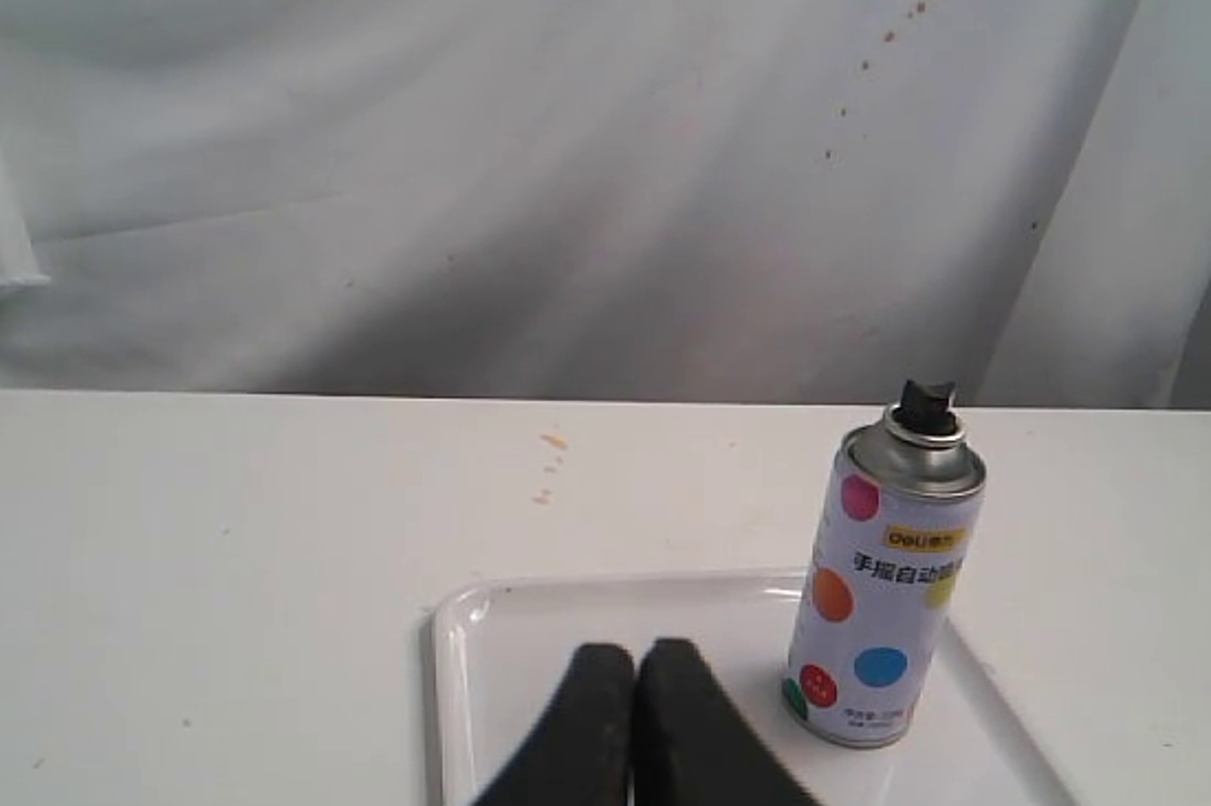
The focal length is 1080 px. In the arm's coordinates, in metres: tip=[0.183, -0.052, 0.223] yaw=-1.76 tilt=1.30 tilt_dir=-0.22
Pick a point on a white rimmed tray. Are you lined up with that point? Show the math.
White rimmed tray: at (965, 802)
Where the gripper would land if lowered vertically: below the image
Gap right in the image ≈ 0.176 m
Gap up in the image ≈ 0.216 m
Image right, in the arm's axes = (cos(yaw), sin(yaw)) = (cos(-1.76), sin(-1.76)) = (-0.188, -0.982)
Image up, in the arm's axes = (-sin(yaw), cos(yaw)) = (0.982, -0.188)
Move = gap right × image right + gap up × image up = 0.176 × (-0.188, -0.982) + 0.216 × (0.982, -0.188) = (0.179, -0.213) m
Goal = tip + move = (0.183, -0.052) + (0.179, -0.213) = (0.362, -0.265) m
Distance to move = √(0.179² + (-0.213)²) = 0.278 m
Lined up (within 0.02 m)? 0.278 ≥ 0.02, so no
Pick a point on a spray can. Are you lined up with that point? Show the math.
Spray can: at (906, 478)
Where the gripper would land if lowered vertically: below the image
Gap right in the image ≈ 0.124 m
Gap up in the image ≈ 0.265 m
Image right, in the arm's axes = (cos(yaw), sin(yaw)) = (cos(-1.76), sin(-1.76)) = (-0.188, -0.982)
Image up, in the arm's axes = (-sin(yaw), cos(yaw)) = (0.982, -0.188)
Move = gap right × image right + gap up × image up = 0.124 × (-0.188, -0.982) + 0.265 × (0.982, -0.188) = (0.237, -0.172) m
Goal = tip + move = (0.183, -0.052) + (0.237, -0.172) = (0.420, -0.224) m
Distance to move = √(0.237² + (-0.172)²) = 0.293 m
Lined up (within 0.02 m)? 0.293 ≥ 0.02, so no
